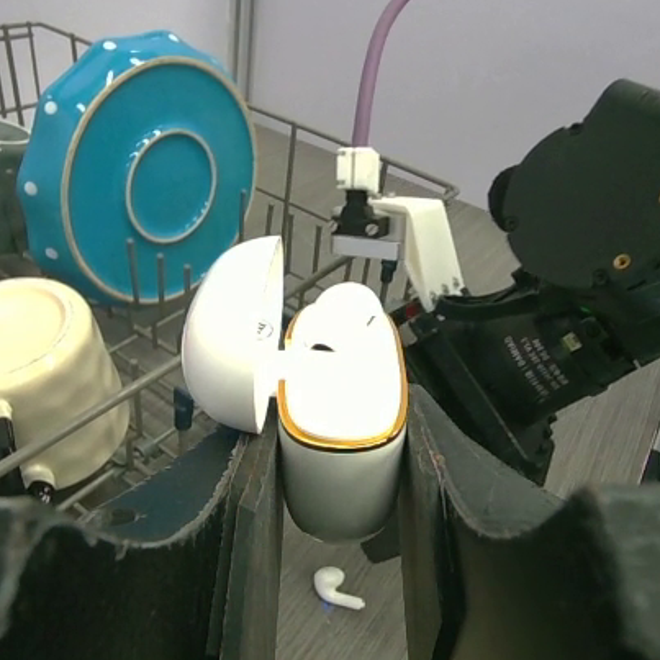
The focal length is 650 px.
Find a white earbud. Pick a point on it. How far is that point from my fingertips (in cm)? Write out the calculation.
Where the fingertips would meet: at (340, 393), depth ≈ 14.9 cm
White earbud: at (330, 577), depth ≈ 35.9 cm
Forward = object depth − fingertip depth = 35.9 − 14.9 = 21.0 cm
Right of the fingertips ≈ -1.1 cm
Down from the fingertips ≈ 12.9 cm
Total distance = √(forward² + right² + down²) = √(21.0² + (-1.1)² + 12.9²) = 24.7 cm
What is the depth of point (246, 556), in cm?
8.1
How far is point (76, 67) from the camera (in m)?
0.378
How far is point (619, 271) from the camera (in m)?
0.186
